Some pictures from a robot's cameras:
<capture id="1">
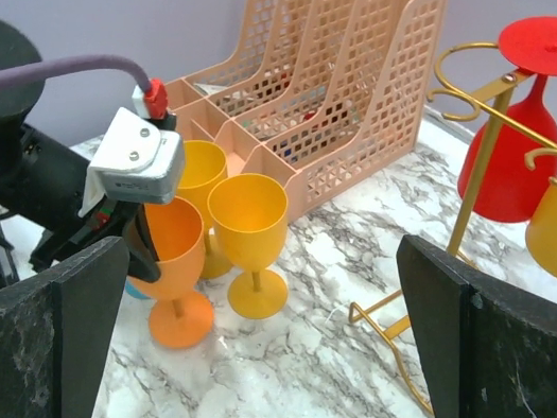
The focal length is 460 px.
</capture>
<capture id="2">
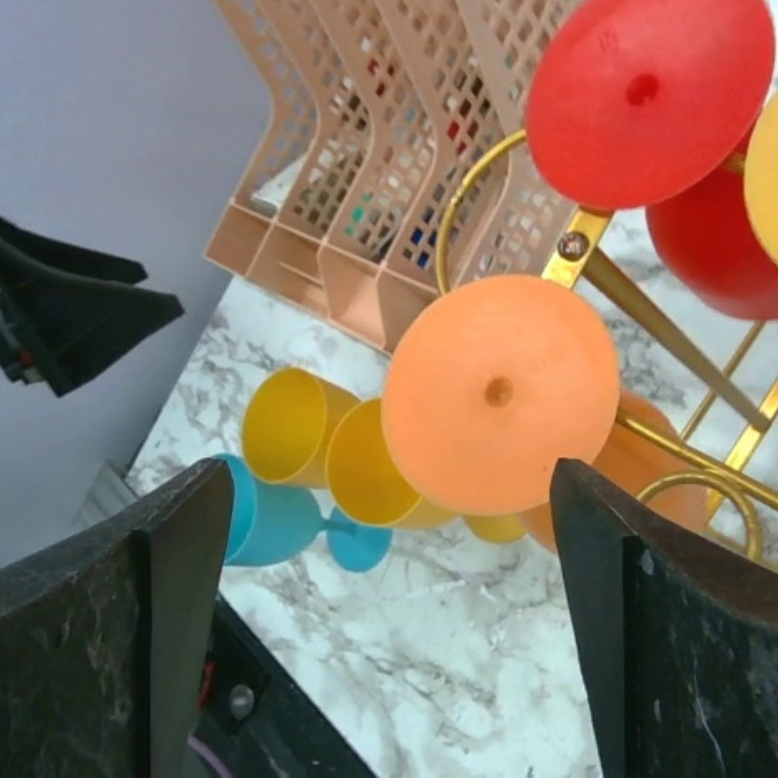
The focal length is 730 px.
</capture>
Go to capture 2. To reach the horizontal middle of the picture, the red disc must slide left.
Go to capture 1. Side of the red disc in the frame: right.
